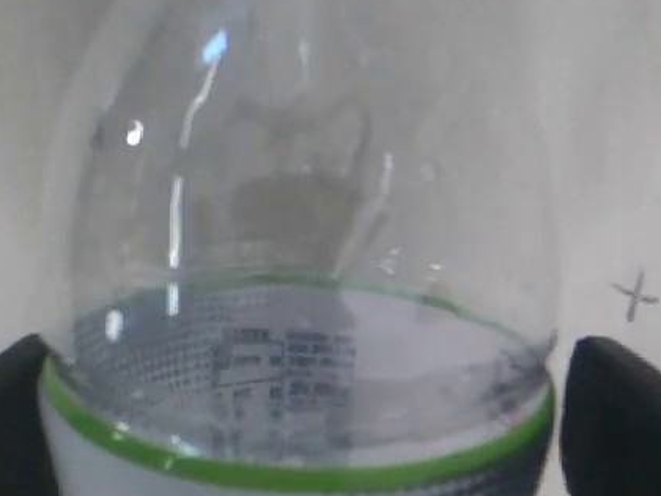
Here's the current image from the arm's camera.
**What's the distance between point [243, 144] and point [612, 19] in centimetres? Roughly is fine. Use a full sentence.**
The distance separating point [243, 144] and point [612, 19] is roughly 7 cm.

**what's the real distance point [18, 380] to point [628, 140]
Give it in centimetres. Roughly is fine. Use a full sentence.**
The 3D distance between point [18, 380] and point [628, 140] comes to 11 cm.

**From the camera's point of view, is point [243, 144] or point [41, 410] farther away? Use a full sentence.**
Given point [41, 410] and point [243, 144], the farther one from the lens is point [243, 144].

